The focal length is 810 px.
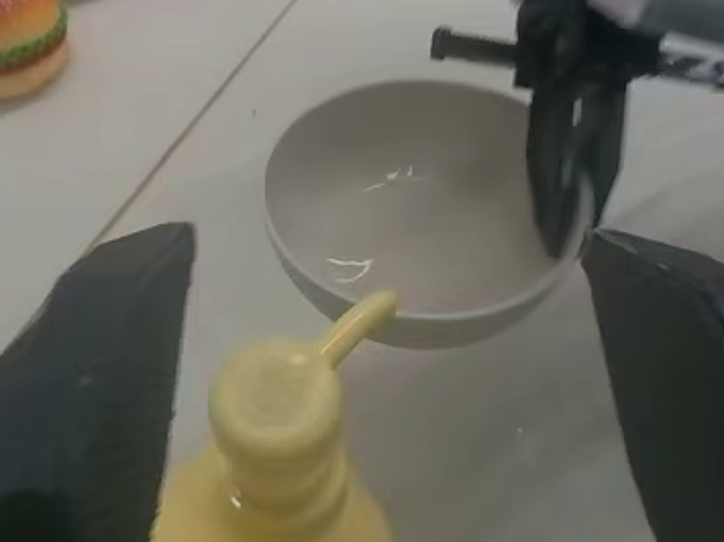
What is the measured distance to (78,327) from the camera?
7.2 centimetres

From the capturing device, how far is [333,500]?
21.2 centimetres

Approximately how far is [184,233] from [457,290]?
223mm

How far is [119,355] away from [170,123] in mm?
441

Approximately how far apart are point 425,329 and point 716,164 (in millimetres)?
301

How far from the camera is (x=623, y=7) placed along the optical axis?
242mm

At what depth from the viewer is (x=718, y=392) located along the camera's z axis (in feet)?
0.236

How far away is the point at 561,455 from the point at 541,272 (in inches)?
4.30

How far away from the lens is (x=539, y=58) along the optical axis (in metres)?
0.291

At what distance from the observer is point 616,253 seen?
0.094m

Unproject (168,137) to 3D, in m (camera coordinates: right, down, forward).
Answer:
(-0.118, -0.081, 0.480)

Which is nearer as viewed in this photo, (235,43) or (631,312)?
(631,312)

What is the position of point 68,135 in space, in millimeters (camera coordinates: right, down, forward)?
(-179, -83, 478)

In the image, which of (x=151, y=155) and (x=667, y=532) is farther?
(x=151, y=155)

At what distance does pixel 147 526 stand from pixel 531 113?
0.809ft

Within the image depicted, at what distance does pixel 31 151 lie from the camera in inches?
18.53

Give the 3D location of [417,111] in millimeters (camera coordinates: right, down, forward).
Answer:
(22, -66, 330)

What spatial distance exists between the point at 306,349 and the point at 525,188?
0.529 ft

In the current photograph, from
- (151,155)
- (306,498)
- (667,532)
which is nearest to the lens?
(667,532)

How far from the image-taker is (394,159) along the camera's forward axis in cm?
33.5

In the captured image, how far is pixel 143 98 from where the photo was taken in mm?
501

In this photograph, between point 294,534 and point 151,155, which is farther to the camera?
point 151,155

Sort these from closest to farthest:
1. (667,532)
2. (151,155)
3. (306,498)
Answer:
(667,532) < (306,498) < (151,155)
